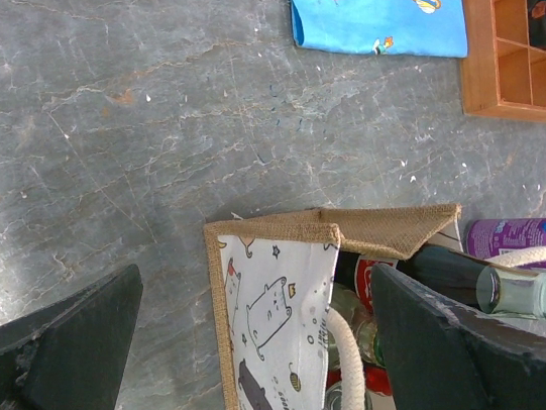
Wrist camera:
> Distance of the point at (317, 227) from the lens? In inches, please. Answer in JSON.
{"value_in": 9.1}
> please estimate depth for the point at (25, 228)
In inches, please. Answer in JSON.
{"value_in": 10.8}
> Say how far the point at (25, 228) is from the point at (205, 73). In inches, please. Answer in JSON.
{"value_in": 7.7}
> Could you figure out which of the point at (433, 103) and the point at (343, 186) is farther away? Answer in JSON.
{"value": "point at (433, 103)"}
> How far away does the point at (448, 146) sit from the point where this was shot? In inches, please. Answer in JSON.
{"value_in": 21.3}
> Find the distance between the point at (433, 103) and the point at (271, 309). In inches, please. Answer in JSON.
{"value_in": 15.5}
